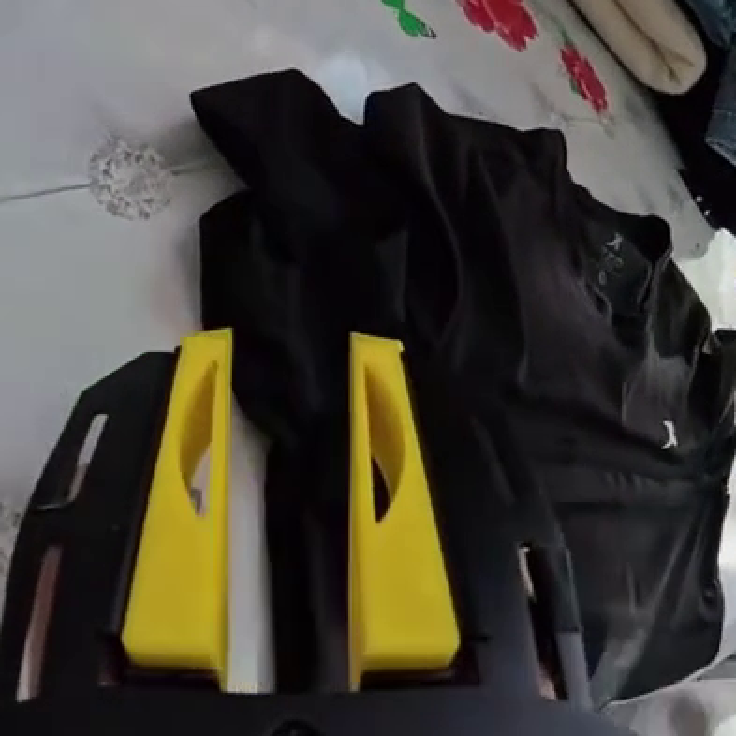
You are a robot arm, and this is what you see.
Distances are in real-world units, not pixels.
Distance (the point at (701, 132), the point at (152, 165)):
67.7 cm.
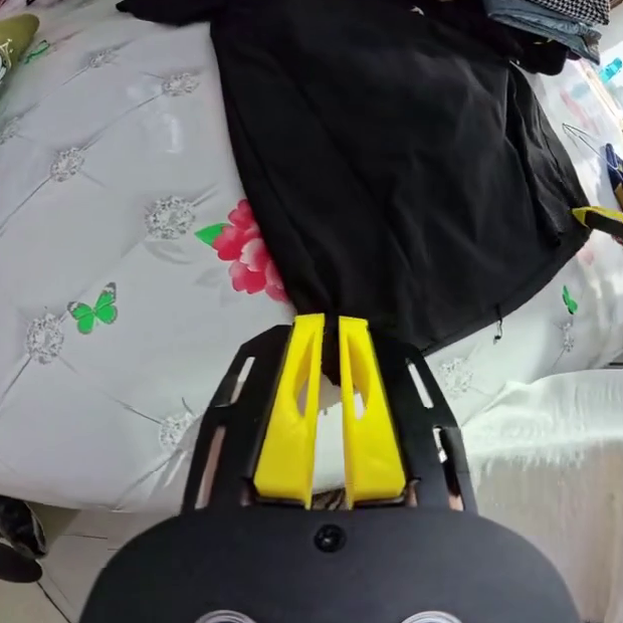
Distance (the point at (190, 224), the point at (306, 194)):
8.2 cm.
